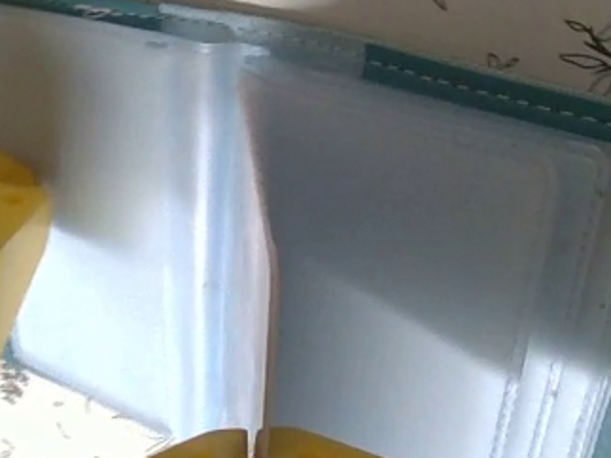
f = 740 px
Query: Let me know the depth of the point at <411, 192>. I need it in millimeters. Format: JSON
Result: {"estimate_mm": 124}
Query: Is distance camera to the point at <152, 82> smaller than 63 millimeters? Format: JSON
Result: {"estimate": false}
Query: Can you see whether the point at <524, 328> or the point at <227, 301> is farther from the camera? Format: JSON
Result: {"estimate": "point at <227, 301>"}
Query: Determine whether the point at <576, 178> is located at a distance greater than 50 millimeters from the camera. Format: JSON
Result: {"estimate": true}
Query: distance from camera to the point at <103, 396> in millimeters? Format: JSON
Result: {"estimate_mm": 191}
